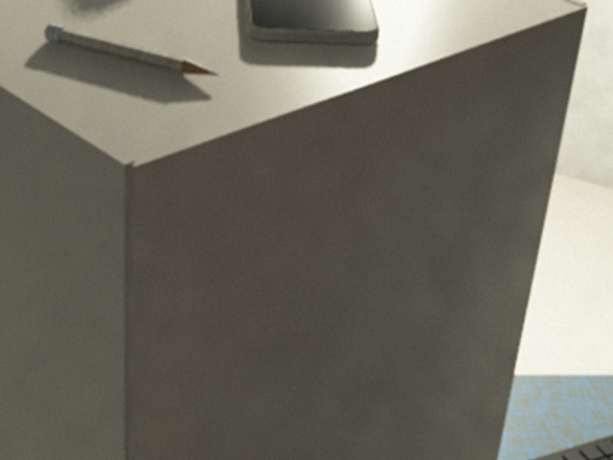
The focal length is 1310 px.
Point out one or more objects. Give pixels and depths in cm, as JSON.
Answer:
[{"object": "pencil", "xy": [124, 51], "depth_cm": 68.2}]

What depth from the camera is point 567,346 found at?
115.30 inches

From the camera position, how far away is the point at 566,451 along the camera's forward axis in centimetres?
120.7

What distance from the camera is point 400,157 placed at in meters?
0.731

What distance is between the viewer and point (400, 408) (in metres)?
0.850
